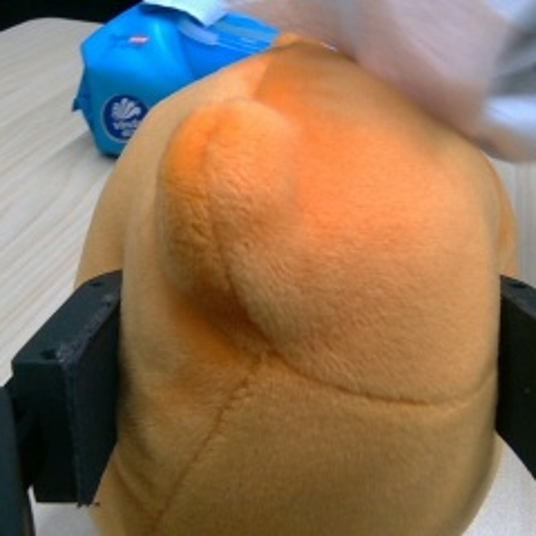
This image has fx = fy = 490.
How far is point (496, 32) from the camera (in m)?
0.081
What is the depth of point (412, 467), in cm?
6.6
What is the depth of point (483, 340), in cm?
7.2
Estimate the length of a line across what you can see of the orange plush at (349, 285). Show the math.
Physical size ≈ 5.7 cm
Opposite edges: (123, 285), (496, 285)
Size in pixels = 496 - 123 = 373 px
